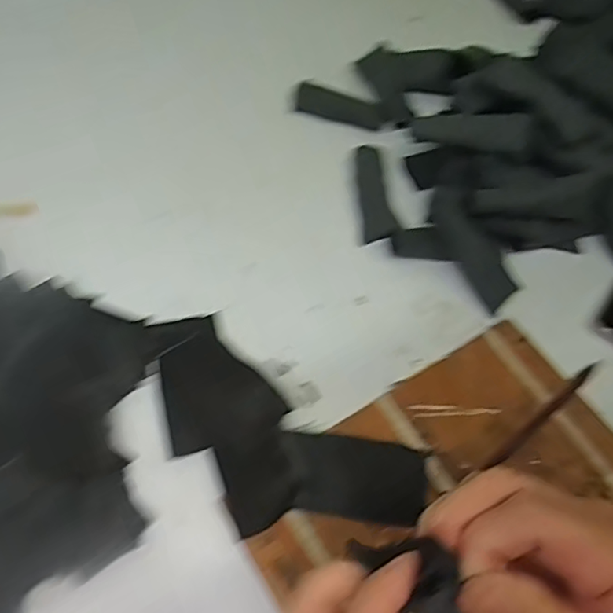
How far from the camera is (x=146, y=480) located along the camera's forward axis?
0.382 metres

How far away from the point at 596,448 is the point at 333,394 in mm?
197

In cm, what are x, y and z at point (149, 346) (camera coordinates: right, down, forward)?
(-12.5, 3.2, 44.0)

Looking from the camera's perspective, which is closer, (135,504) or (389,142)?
(135,504)

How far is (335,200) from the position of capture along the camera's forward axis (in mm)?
536

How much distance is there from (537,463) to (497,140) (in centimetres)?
26.3

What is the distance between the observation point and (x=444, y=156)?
20.05 inches

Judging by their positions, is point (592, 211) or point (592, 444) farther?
point (592, 211)

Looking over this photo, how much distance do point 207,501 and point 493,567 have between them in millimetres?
232

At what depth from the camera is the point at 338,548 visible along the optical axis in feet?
1.183

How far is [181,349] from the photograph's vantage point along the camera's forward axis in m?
0.439

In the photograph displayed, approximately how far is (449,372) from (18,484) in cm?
32.0

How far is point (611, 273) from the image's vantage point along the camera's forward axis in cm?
50.0

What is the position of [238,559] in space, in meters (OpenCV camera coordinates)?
(-0.044, 0.164, 0.357)

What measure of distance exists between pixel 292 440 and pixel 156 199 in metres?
0.309

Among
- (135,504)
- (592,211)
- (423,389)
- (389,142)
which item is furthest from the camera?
(389,142)

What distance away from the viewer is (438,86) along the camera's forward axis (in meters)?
0.586

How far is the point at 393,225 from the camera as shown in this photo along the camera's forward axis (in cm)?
49.7

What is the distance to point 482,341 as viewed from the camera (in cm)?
44.6

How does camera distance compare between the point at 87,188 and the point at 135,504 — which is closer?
the point at 135,504

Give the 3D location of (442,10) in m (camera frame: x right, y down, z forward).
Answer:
(0.174, -0.377, 0.704)

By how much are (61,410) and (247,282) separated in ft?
0.600

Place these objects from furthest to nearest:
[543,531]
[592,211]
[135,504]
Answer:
[592,211]
[135,504]
[543,531]
